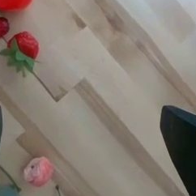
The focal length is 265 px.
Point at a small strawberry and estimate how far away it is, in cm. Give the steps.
Location: (24, 46)
Opposite edges: (9, 40), (33, 64)
Apparent size = √((33 − 9)² + (64 − 40)²) = 34 px
Real size ≈ 3.3 cm
Depth = focal length × real size ÷ apparent size = 265 × 3.3 ÷ 34 = 25.7 cm
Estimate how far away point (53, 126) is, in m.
0.278
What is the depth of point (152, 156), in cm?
30.0
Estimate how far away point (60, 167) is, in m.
0.270
